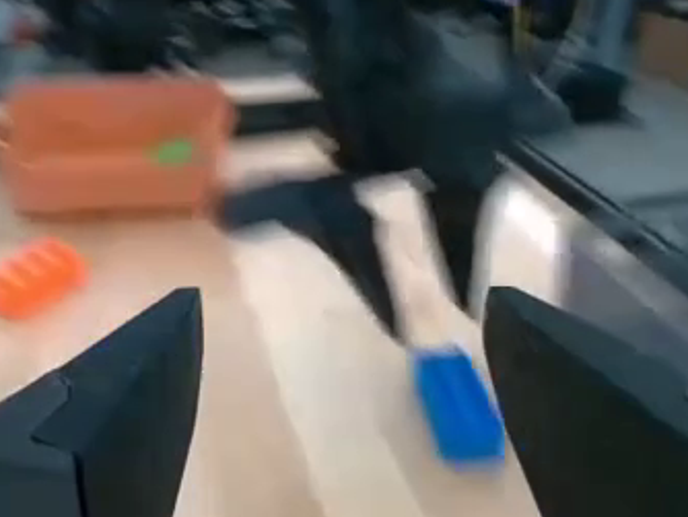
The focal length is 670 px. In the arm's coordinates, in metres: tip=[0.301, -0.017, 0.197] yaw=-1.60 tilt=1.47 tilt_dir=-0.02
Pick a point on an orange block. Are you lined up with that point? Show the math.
Orange block: at (33, 279)
Going straight down, the gripper lands: below the image
Error right in the image ≈ -0.181 m
Error up in the image ≈ 0.290 m
Image right, in the arm's axes = (cos(yaw), sin(yaw)) = (cos(-1.60), sin(-1.60)) = (-0.029, -1.000)
Image up, in the arm's axes = (-sin(yaw), cos(yaw)) = (1.000, -0.029)
Move = error right × image right + error up × image up = -0.181 × (-0.029, -1.000) + 0.290 × (1.000, -0.029) = (0.295, 0.173) m
Goal = tip + move = (0.301, -0.017) + (0.295, 0.173) = (0.596, 0.156) m
Length of the move = √(0.295² + 0.173²) = 0.342 m
Lined up (within 0.02 m)? 0.342 ≥ 0.02, so no
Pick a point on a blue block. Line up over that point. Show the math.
Blue block: at (464, 419)
Going straight down, the gripper lands: below the image
Error right in the image ≈ 0.080 m
Error up in the image ≈ 0.166 m
Image right, in the arm's axes = (cos(yaw), sin(yaw)) = (cos(-1.60), sin(-1.60)) = (-0.029, -1.000)
Image up, in the arm's axes = (-sin(yaw), cos(yaw)) = (1.000, -0.029)
Move = error right × image right + error up × image up = 0.080 × (-0.029, -1.000) + 0.166 × (1.000, -0.029) = (0.164, -0.085) m
Goal = tip + move = (0.301, -0.017) + (0.164, -0.085) = (0.465, -0.102) m
Length of the move = √(0.164² + (-0.085)²) = 0.185 m
Lined up before moving (within 0.02 m)? 0.185 ≥ 0.02, so no
